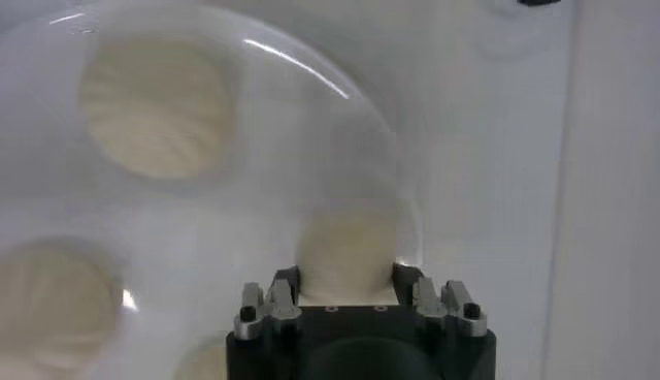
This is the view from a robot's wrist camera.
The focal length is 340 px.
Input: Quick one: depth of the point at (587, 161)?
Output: 32.5 cm
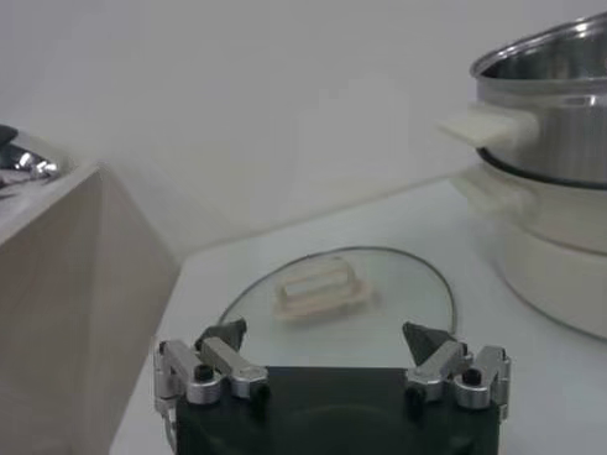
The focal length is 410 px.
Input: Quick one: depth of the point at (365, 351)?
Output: 40.5 cm
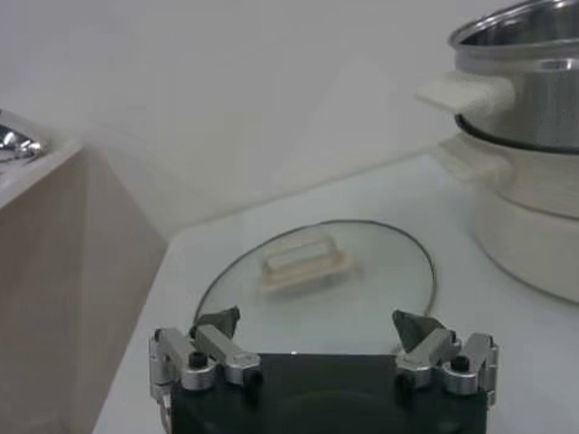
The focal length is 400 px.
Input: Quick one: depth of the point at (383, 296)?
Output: 41.6 cm
